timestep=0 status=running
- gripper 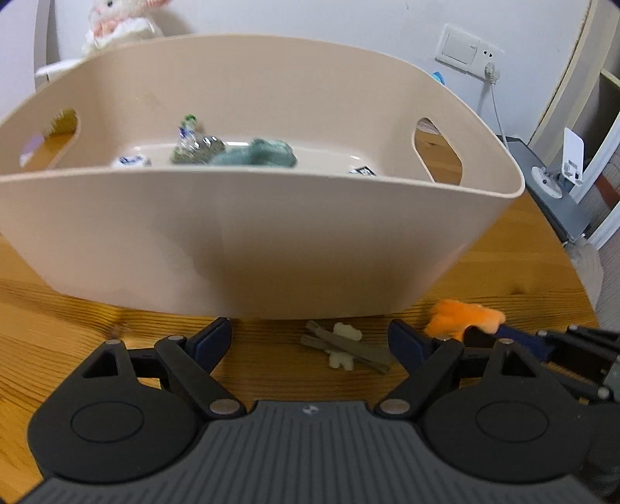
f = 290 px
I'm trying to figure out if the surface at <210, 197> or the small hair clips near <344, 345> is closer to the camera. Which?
The surface at <210, 197>
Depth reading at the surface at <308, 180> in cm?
7.4 cm
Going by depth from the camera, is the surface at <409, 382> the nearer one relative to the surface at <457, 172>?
Yes
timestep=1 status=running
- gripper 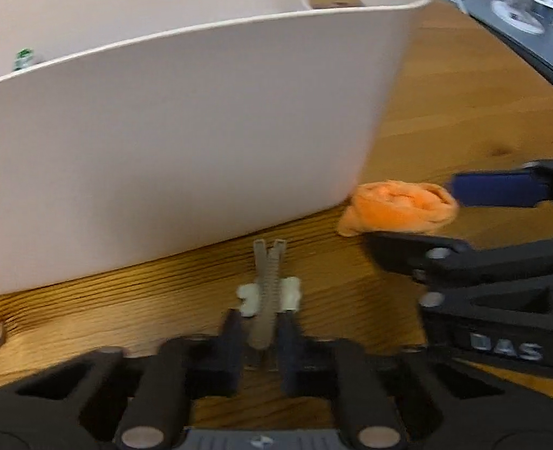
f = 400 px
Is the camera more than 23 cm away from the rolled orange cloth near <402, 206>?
No
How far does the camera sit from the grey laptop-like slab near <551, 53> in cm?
47.0 cm
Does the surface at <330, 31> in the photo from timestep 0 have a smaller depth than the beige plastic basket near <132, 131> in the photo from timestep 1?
No
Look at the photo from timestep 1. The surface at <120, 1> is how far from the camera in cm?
24.0 cm
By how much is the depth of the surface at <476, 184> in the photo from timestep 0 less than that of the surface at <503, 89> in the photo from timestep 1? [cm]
16.5 cm
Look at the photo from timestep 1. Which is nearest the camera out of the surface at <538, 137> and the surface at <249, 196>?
The surface at <249, 196>
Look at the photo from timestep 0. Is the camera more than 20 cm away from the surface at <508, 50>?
Yes
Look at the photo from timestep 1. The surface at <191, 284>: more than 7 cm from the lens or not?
Yes
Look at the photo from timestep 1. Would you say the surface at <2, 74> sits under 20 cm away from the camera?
No
